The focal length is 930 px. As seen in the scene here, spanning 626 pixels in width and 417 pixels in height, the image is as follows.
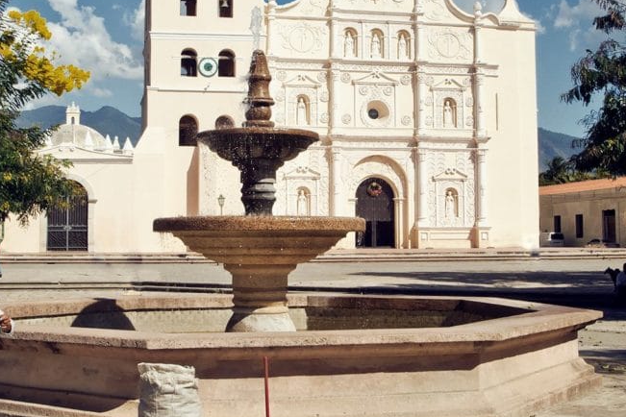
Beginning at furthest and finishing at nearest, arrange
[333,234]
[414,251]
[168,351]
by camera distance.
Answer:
1. [414,251]
2. [333,234]
3. [168,351]

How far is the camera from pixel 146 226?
1287 inches

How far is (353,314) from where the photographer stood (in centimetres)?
962

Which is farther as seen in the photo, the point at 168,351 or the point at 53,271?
the point at 53,271

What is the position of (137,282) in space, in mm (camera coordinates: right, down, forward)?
(-4089, 1697, 21934)

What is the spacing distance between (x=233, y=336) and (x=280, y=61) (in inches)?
1177

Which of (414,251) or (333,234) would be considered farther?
(414,251)

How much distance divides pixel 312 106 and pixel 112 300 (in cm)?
2661

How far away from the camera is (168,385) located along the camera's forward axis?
198 inches

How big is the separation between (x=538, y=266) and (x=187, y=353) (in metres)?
25.0

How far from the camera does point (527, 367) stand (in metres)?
6.51

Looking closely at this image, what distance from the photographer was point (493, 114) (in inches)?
1469

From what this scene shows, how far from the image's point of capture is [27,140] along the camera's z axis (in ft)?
52.1

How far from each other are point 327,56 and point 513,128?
8.29m

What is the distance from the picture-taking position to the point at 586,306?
15.0m

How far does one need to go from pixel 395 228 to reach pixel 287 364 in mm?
30684

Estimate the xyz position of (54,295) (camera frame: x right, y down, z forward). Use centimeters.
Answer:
(-510, 170, 1862)

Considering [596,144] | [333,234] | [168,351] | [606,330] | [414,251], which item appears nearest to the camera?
[168,351]

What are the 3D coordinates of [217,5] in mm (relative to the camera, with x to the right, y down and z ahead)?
(-3493, -7462, 33899)

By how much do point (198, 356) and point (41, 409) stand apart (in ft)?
4.14

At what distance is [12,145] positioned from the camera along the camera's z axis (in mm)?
14819

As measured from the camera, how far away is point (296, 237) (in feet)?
22.8
